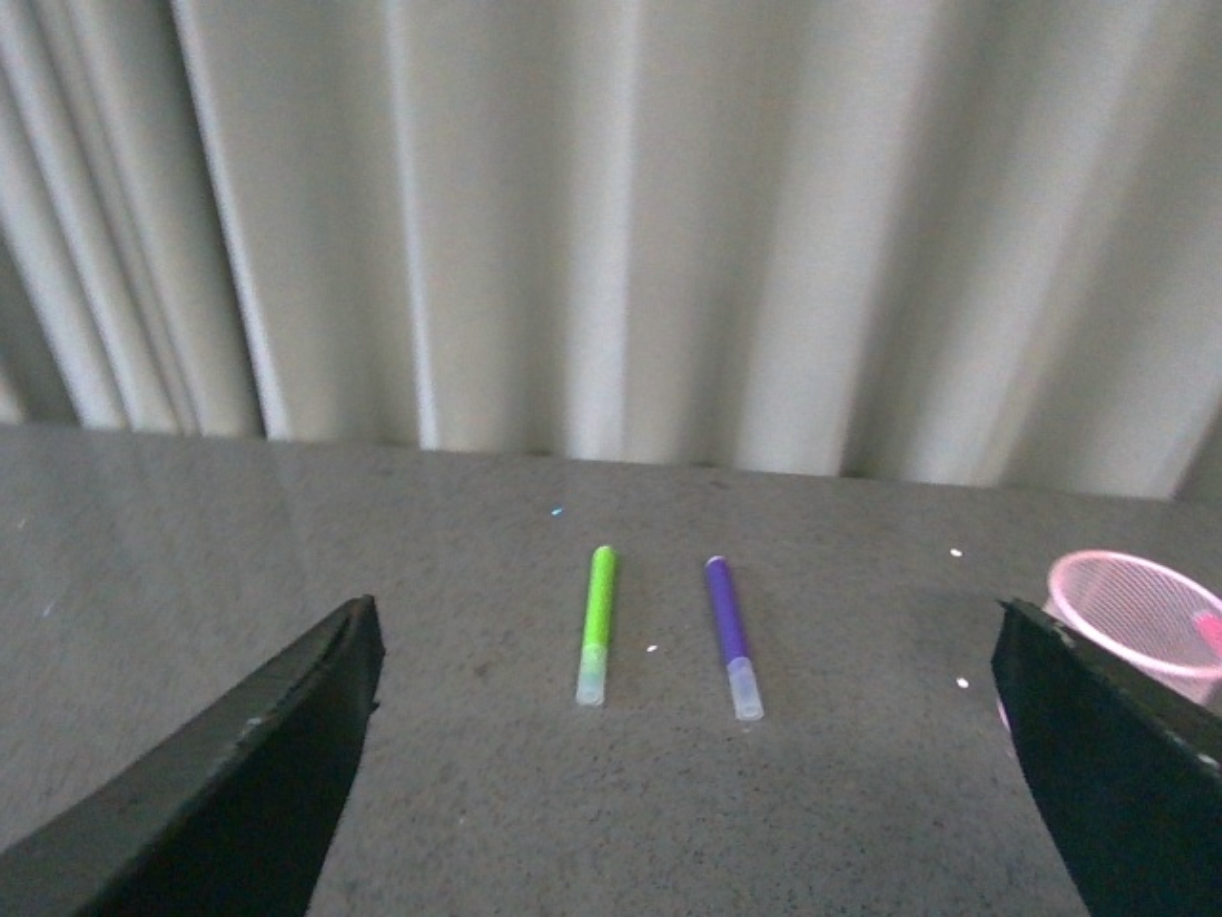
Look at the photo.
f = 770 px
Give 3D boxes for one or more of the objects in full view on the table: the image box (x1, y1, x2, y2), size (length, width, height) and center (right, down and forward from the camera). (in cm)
green marker: [577, 546, 617, 705], [12.5, 1.6, 1.6], [-0.8, 10.5, 48.7] cm

